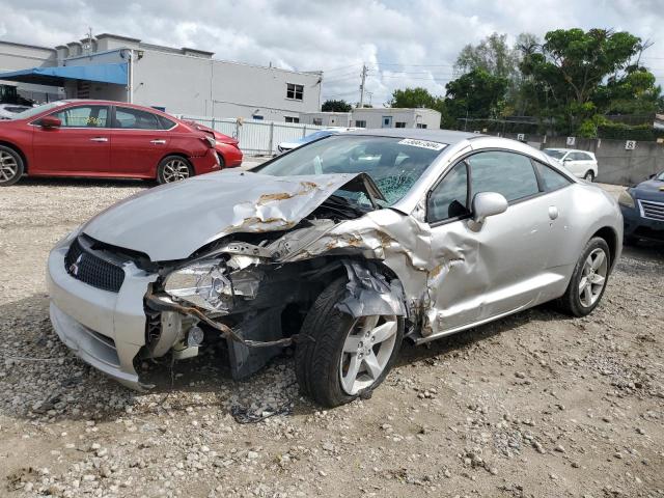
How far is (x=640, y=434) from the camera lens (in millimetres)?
3166

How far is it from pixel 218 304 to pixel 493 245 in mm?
1908

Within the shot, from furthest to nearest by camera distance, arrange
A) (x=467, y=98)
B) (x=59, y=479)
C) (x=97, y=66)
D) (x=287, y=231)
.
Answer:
(x=467, y=98) → (x=97, y=66) → (x=287, y=231) → (x=59, y=479)

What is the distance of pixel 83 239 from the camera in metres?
3.23

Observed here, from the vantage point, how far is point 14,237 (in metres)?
6.14

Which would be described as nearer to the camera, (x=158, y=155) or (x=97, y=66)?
(x=158, y=155)

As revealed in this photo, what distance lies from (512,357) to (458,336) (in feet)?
1.39

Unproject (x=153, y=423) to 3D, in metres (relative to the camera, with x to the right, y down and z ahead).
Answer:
(-0.91, 0.89, 2.82)

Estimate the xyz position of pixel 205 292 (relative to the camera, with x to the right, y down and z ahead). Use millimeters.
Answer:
(-615, 210, 2717)

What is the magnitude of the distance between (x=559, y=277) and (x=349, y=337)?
89.9 inches

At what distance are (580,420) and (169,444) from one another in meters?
2.30

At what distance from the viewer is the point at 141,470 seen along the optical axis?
2.48m

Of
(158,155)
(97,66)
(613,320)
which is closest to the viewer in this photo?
(613,320)

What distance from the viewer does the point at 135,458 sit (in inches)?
101

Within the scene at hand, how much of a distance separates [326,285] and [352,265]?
0.26 meters

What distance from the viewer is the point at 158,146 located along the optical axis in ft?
32.3

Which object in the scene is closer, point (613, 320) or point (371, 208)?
point (371, 208)

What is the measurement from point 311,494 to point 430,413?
3.24ft

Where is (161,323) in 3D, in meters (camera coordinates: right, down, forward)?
(-0.82, 0.36, 2.67)

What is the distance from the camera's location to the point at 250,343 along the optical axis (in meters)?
2.90

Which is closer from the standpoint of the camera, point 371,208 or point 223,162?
point 371,208

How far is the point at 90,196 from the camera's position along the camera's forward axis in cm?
896

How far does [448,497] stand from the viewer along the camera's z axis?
2496 mm
